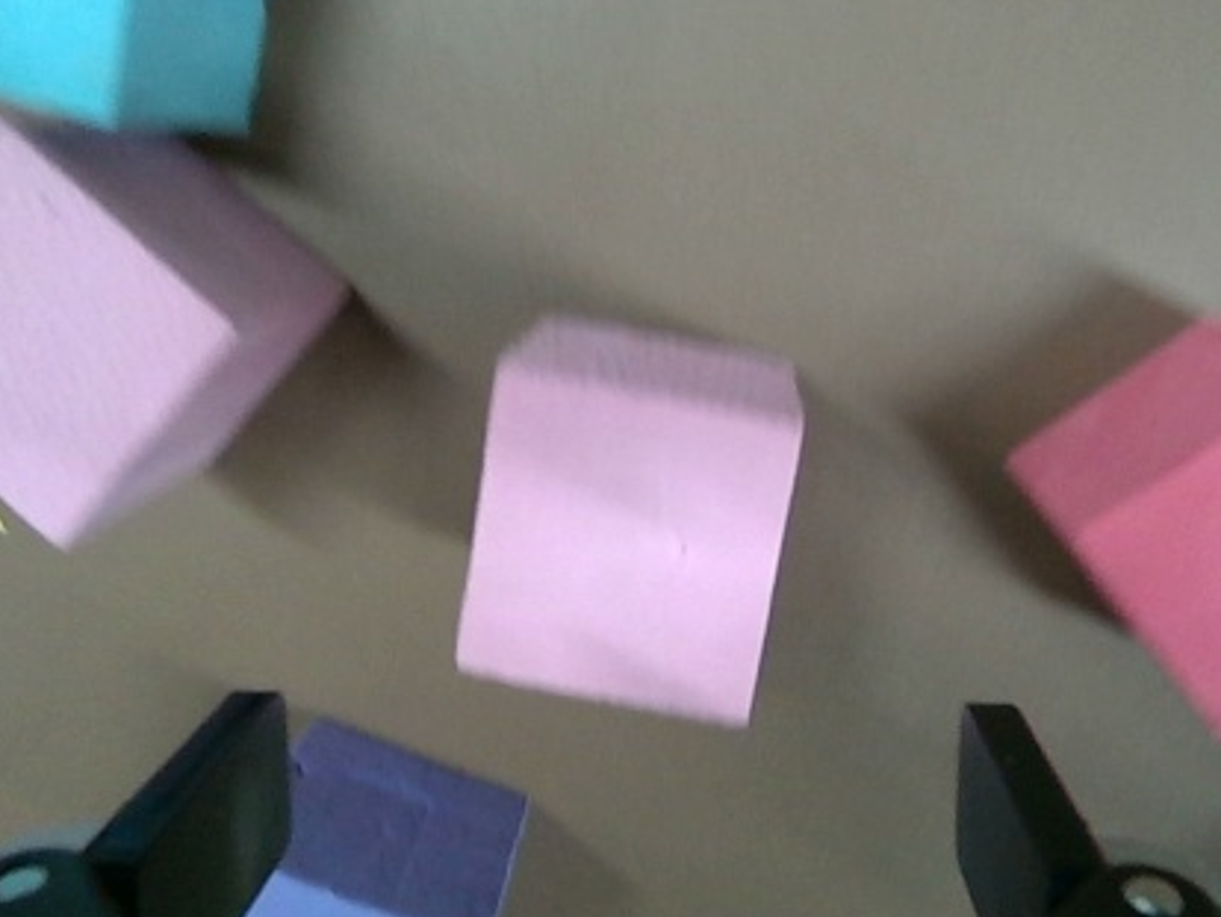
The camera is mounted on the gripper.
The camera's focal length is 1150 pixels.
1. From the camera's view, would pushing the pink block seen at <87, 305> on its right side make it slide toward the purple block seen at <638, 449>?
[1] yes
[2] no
[2]
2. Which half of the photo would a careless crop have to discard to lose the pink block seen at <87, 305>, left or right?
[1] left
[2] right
[1]
